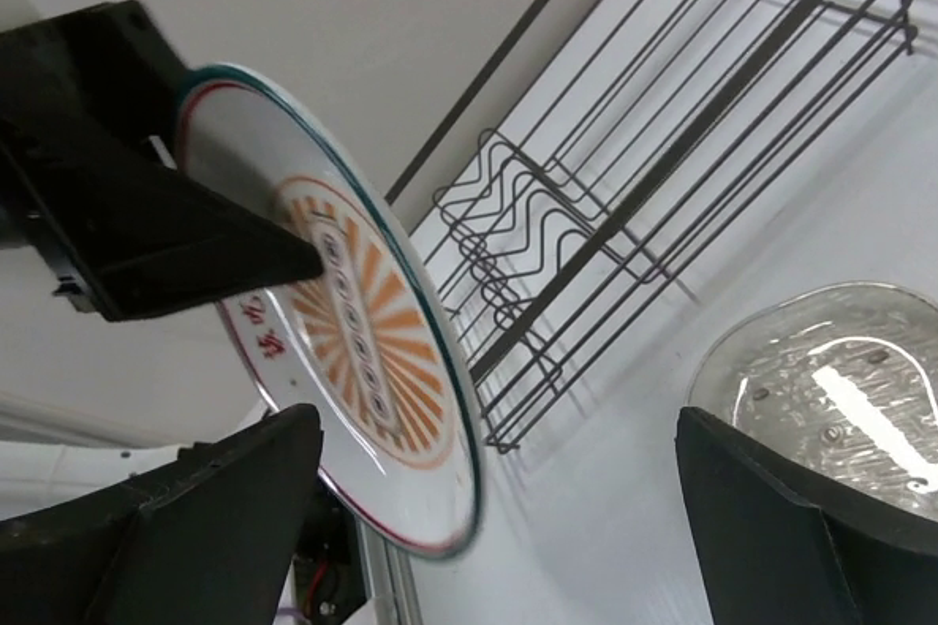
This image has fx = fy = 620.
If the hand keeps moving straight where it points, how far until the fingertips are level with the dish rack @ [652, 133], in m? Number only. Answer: 0.366
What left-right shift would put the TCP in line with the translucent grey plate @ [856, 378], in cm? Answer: right 17.5
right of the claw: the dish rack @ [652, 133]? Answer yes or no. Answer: yes
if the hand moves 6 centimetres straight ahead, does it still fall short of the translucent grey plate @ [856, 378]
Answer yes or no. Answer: yes
